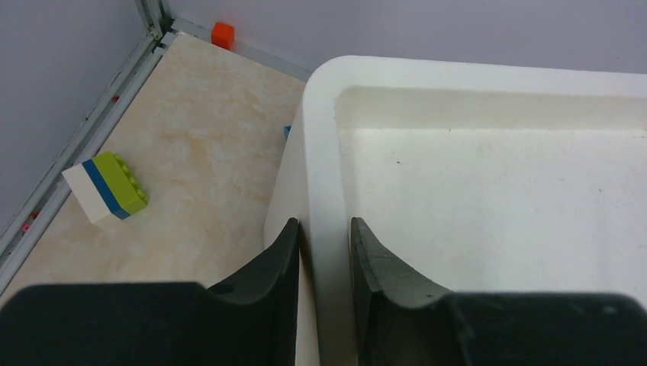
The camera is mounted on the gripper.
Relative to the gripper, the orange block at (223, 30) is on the left.
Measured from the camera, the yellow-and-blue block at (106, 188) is 33.2 cm away.
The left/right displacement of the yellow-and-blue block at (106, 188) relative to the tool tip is 22.7 cm to the left.
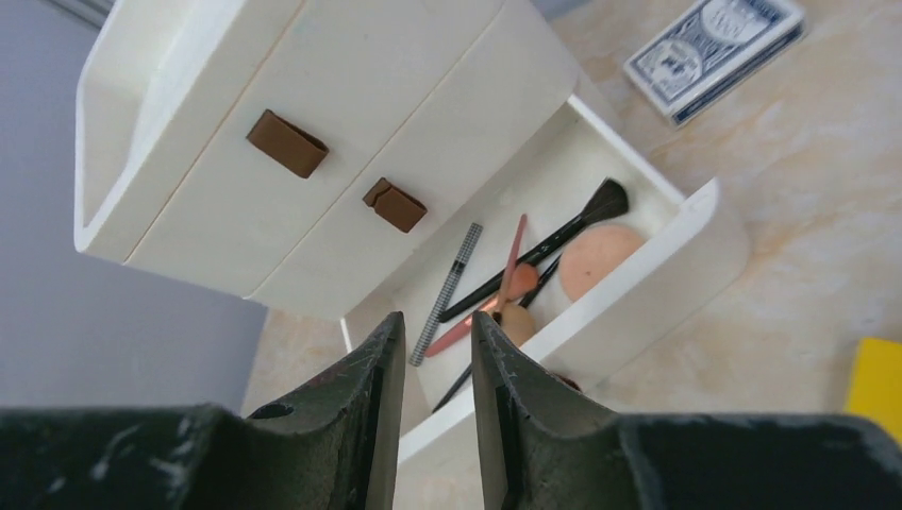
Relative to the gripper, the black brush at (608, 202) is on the right.
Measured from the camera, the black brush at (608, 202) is 29.6 cm away.
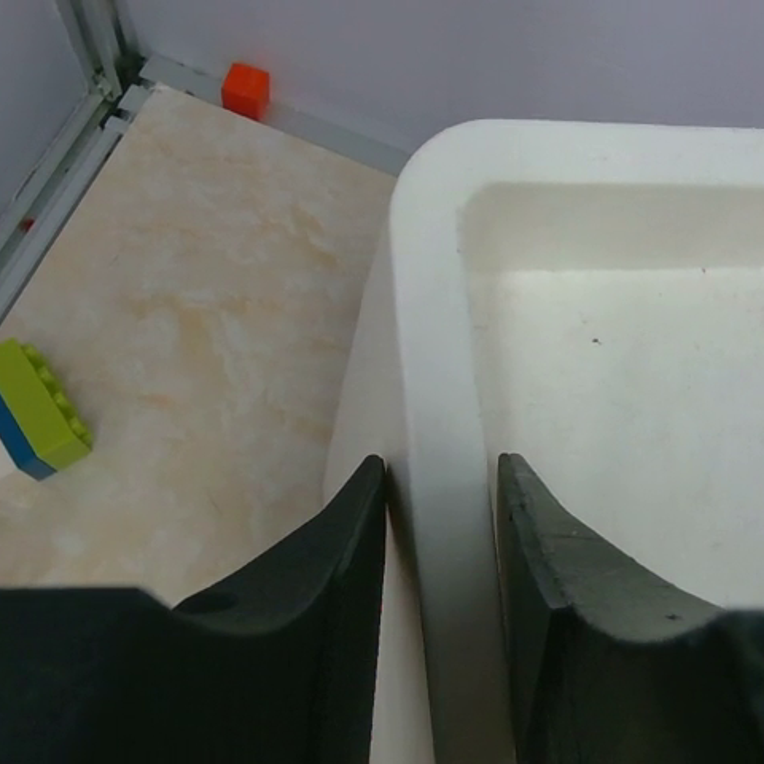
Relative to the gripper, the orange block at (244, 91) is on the left.
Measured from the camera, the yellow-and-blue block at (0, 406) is 33.5 cm away.
